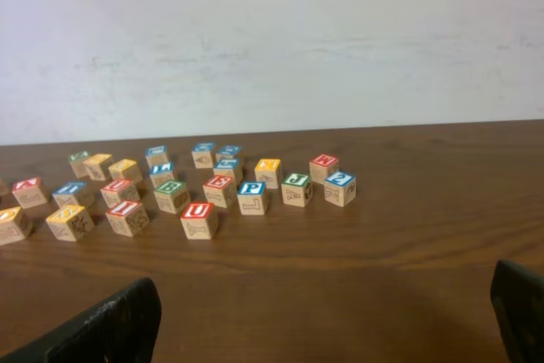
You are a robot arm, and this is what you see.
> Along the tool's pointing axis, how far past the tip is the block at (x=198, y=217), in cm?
Roughly 23.7 cm.
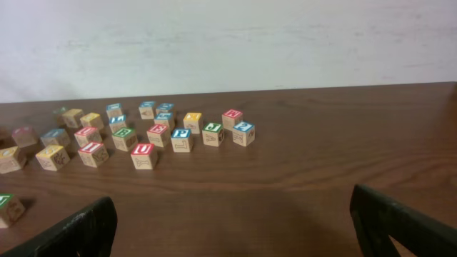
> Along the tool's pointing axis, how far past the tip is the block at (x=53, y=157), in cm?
Roughly 24.7 cm.
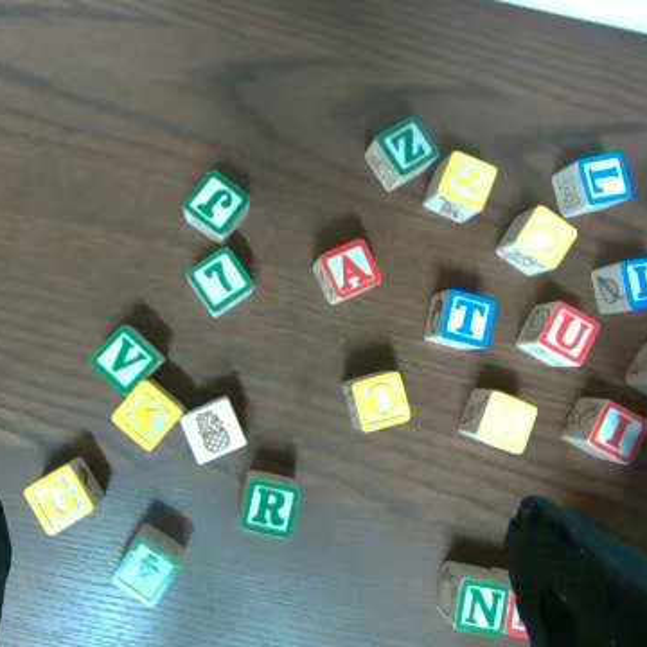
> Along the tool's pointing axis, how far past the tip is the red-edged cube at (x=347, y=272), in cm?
Roughly 25.6 cm.
